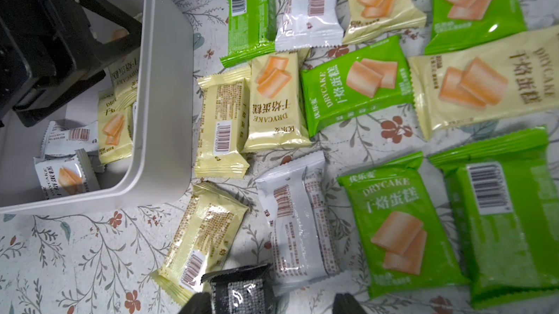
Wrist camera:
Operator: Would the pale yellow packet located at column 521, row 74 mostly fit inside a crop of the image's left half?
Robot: no
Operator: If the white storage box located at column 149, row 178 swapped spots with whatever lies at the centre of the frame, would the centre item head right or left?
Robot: left
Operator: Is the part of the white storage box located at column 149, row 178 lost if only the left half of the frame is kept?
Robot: no
